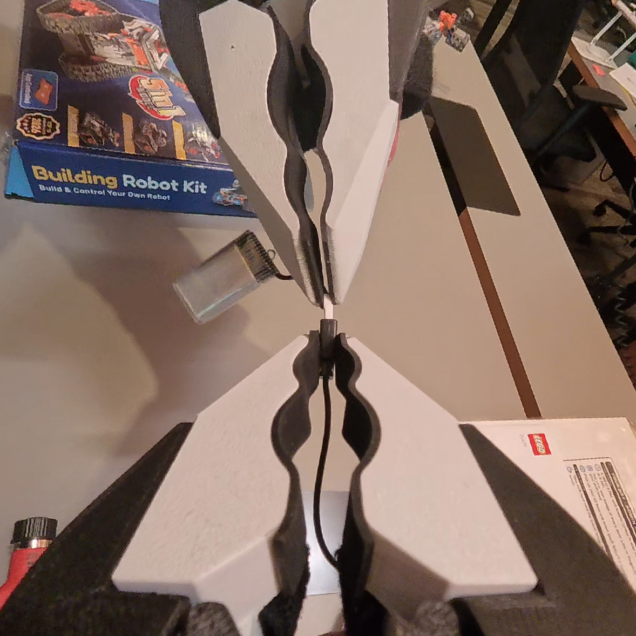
Q1. Ranking pixel (561, 400) and pixel (9, 2) by distance from the camera, which comes out farther?
A1. That would be pixel (9, 2).

Q2. Report the depth value at pixel (488, 306).
A2. 54.1 cm, roughly.

Q3. Let me know the depth of pixel (156, 580).
A3. About 5.9 cm from the camera.

Q4. Give the depth of pixel (491, 305) relative to the camera.
A4. About 53.9 cm from the camera.

Q5. Judging from the image, how far is pixel (9, 2) from pixel (156, 580)?
A5. approx 72.2 cm

Q6. Please tell me whether pixel (569, 26) or pixel (178, 108) is farther from the camera.
A6. I'd go with pixel (569, 26).

Q7. Give the 3D distance separating pixel (491, 305) and pixel (569, 26).
A7. About 156.2 cm apart.

